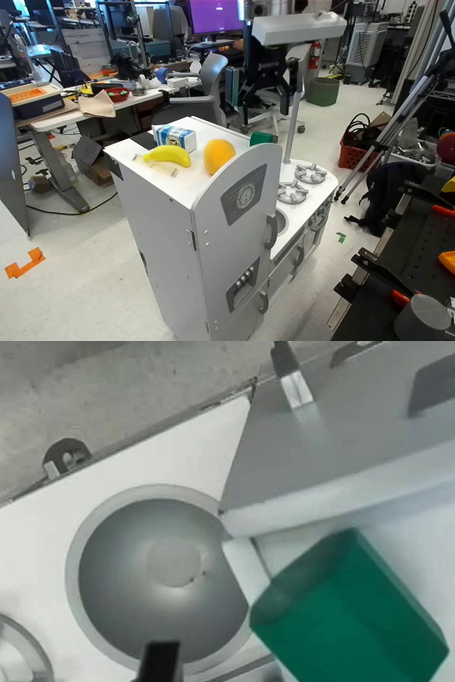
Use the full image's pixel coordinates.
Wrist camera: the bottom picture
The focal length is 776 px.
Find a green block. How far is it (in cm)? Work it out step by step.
Location: (347, 632)
Endpoints: (295, 678), (405, 586)
Size in the image = √((405 - 295)² + (678 - 586)²) = 143 px
Real size ≈ 3.8 cm
Depth = focal length · real size / size in the image = 776 · 3.8 / 143 = 20.6 cm
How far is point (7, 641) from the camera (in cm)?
65.1
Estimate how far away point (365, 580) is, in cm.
20.0
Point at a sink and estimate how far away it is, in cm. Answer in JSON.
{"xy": [158, 573], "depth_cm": 65.3}
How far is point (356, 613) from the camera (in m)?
0.20
